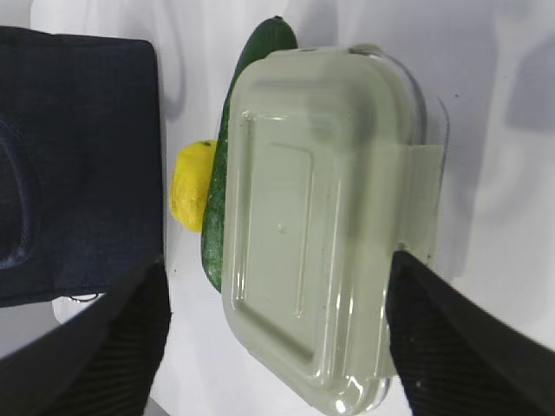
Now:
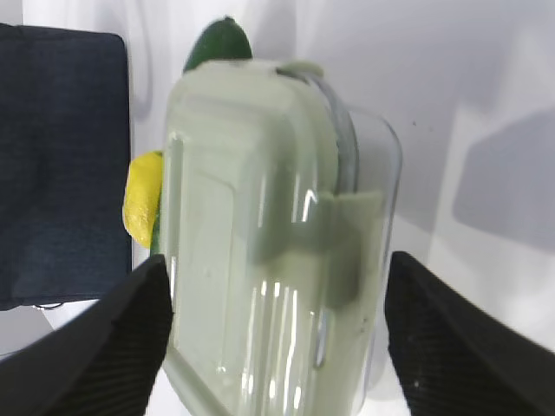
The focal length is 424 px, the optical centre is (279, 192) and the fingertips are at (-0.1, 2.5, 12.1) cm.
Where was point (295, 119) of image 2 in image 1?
[374, 87]
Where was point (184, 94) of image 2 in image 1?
[254, 78]
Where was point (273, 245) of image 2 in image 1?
[353, 193]
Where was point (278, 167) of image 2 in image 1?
[358, 129]
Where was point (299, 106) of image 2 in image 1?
[377, 76]
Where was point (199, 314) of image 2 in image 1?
[274, 266]
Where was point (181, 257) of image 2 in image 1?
[252, 219]
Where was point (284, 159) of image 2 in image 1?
[363, 121]
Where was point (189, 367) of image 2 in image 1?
[262, 317]
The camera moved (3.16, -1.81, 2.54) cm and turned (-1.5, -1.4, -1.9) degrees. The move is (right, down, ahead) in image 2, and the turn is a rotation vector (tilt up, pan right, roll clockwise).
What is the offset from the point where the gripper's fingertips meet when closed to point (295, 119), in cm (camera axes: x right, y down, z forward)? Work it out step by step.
Match in image 1: (374, 87)
Lens distortion: small
Corrected for the turn = (374, 87) rotated by (1.5, 1.4, 1.9) degrees = (389, 78)
Disparity in x = 389 − 295 = 94 px
Pixels from centre = 389 − 279 = 110 px
Depth = (focal length × move right − pixels from centre × move ahead) ÷ disparity = (424 × 3.16 − 110 × 2.54) ÷ 94 = (1339.84 − 279.4) ÷ 94 = 1060.44 ÷ 94 = 11.3 cm
Right of the camera = (x − centre x) × depth ÷ focal length = (295 − 279) × 11.3 ÷ 424 = 0.4 cm
Down from the camera = (y − centre y) × depth ÷ focal length = (119 − 192) × 11.3 ÷ 424 = -1.9 cm
From the fingertips = (right, down, depth) − fingertips = (0.4, -1.9, 11.3) − (-0.1, 2.5, 12.1) = (0.5, -4.4, -0.8) cm
Would closing now pinch that exact spot? no
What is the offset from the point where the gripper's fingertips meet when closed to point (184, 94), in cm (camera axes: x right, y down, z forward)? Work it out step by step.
Match in image 1: (254, 78)
Lens distortion: small
Corrected for the turn = (254, 78) rotated by (1.5, 1.4, 1.9) degrees = (268, 66)
Disparity in x = 268 − 184 = 84 px
Pixels from centre = 268 − 279 = -11 px
Depth = (focal length × move right − pixels from centre × move ahead) ÷ disparity = (424 × 3.16 − (-11) × 2.54) ÷ 84 = (1339.84 − (-27.94)) ÷ 84 = 1367.78 ÷ 84 = 16.3 cm
Right of the camera = (x − centre x) × depth ÷ focal length = (184 − 279) × 16.3 ÷ 424 = -3.7 cm
Down from the camera = (y − centre y) × depth ÷ focal length = (94 − 192) × 16.3 ÷ 424 = -3.8 cm
From the fingertips = (right, down, depth) − fingertips = (-3.7, -3.8, 16.3) − (-0.1, 2.5, 12.1) = (-3.6, -6.3, 4.2) cm
Would closing now pinch that exact spot? no
